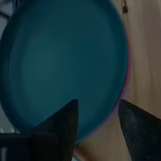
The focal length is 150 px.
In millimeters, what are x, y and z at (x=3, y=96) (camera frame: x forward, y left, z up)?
(231, 121, -26)

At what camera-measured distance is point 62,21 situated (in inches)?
8.30

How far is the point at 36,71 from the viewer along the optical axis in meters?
0.227

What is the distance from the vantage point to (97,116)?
0.554 ft

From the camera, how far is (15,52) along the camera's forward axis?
246 mm

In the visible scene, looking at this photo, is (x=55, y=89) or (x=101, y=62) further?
(x=55, y=89)

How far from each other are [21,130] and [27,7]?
0.186 metres

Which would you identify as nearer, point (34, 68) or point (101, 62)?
point (101, 62)

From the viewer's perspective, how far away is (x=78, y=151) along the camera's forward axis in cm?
22.1

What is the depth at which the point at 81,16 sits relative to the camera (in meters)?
0.196

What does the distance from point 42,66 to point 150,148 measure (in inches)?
7.49

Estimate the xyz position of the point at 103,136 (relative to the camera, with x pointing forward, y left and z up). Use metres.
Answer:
(0.209, -0.034, -0.082)

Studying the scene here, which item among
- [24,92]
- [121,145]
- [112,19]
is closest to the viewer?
[112,19]

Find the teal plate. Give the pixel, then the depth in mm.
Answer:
(55,67), 212 mm

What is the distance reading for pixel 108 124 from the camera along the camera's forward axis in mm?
208

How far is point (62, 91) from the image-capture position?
0.202 metres

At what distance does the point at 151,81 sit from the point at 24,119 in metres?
0.193

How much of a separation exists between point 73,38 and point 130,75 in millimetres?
99
